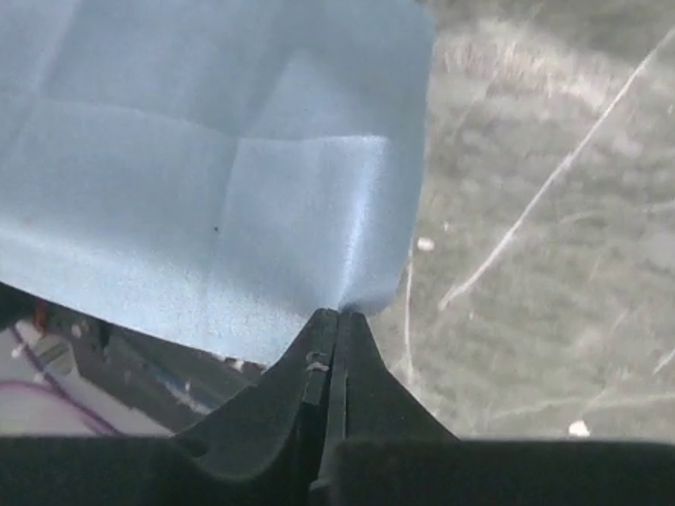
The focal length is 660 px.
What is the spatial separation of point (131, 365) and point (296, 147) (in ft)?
1.295

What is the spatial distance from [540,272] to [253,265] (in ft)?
0.501

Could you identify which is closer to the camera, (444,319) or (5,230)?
(5,230)

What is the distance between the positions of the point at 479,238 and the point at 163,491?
25.1 cm

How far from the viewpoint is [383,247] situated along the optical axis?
0.477 feet

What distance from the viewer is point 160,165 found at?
0.518 ft

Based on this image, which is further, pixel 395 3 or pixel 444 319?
pixel 444 319

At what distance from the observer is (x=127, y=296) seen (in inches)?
6.35

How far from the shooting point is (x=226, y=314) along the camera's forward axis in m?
0.154

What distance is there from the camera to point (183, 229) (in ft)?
0.506

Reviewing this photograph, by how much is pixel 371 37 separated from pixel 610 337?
154 mm

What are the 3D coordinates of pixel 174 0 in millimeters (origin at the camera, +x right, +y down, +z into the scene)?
(-45, -70, 182)

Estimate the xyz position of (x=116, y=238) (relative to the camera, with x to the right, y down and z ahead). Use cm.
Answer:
(-5.1, -0.3, 15.6)

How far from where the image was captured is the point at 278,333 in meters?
0.152

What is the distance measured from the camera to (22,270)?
0.556 feet

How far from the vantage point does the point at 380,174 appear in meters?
0.143

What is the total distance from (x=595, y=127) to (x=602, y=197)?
27 mm

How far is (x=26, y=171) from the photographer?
0.161 m

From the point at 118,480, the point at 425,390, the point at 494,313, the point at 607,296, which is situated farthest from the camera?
the point at 425,390

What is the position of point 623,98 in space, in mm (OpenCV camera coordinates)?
(96, -52, 215)

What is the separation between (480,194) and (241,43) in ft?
0.412

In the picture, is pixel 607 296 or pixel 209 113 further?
pixel 607 296

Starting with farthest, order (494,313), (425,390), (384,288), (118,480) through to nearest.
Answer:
(425,390)
(494,313)
(384,288)
(118,480)
